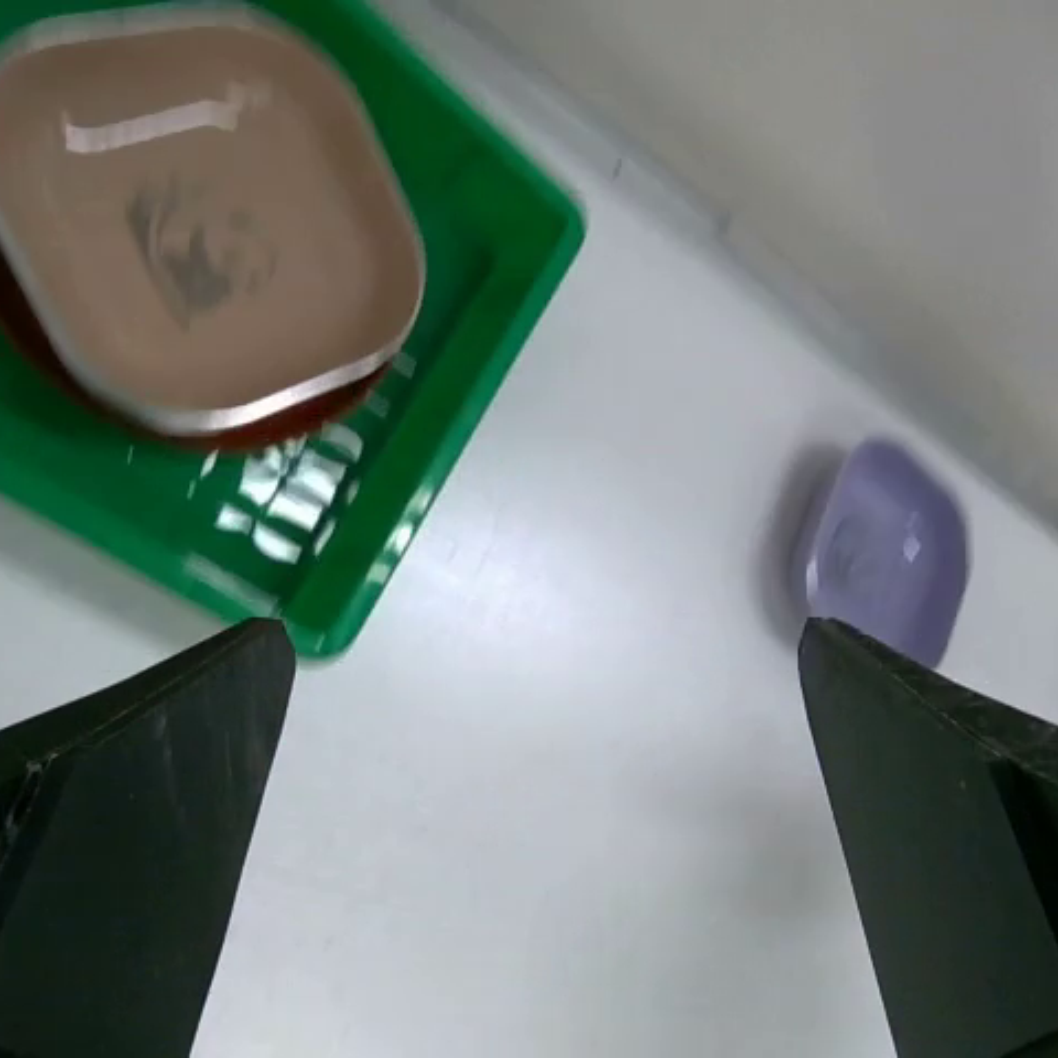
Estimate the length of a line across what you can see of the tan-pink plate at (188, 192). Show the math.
Real span: about 15.0 cm
Opposite edges: (19, 286), (368, 122)
Span in pixels = sqrt((368 - 19)^2 + (286 - 122)^2) = 386 px
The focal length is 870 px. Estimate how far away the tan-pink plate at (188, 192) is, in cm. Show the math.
Distance = focal length * real span / span in pixels = 870 * 15.0 / 386 = 33.8 cm
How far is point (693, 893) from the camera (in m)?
0.49
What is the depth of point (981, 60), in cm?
37.9
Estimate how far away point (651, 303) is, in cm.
49.9
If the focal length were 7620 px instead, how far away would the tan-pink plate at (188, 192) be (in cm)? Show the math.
Distance = focal length * real span / span in pixels = 7620 * 15.0 / 386 = 296.1 cm
